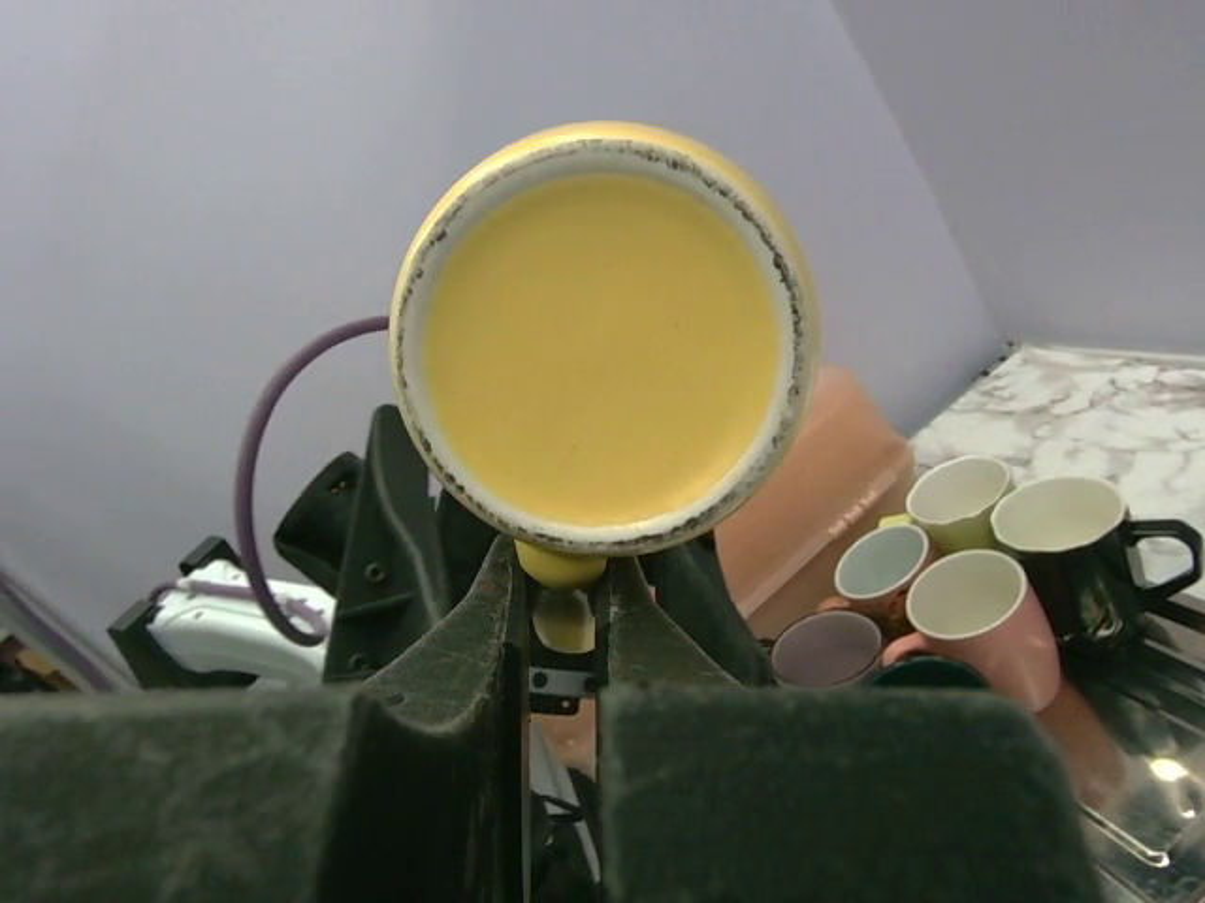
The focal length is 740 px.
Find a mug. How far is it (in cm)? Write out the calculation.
Pixel: (972, 606)
Endpoints: (973, 665), (1008, 558)
Size in pixels = sqrt((1008 - 973)^2 + (665 - 558)^2) = 113 px
Actual size: about 8.1 cm
Depth = focal length * actual size / size in pixels = 740 * 8.1 / 113 = 53.0 cm
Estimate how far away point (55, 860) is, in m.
0.030
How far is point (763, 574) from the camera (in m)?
0.643
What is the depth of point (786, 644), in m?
0.600
